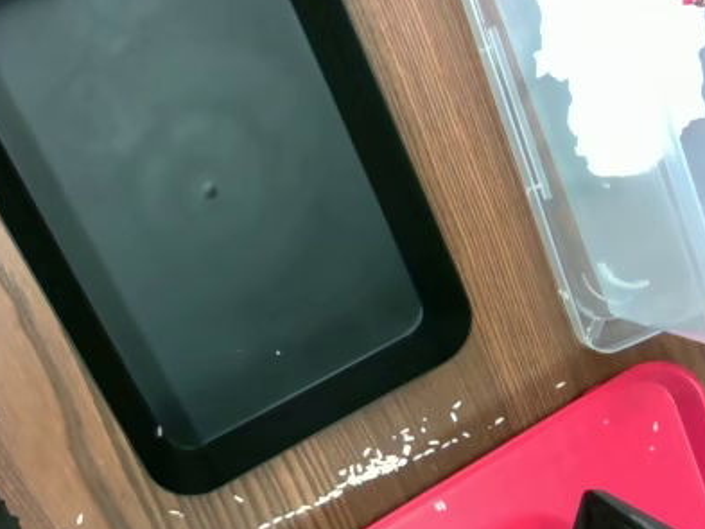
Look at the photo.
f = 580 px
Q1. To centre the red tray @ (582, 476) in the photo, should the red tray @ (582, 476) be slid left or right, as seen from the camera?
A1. left

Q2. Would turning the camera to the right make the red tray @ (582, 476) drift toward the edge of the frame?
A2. no

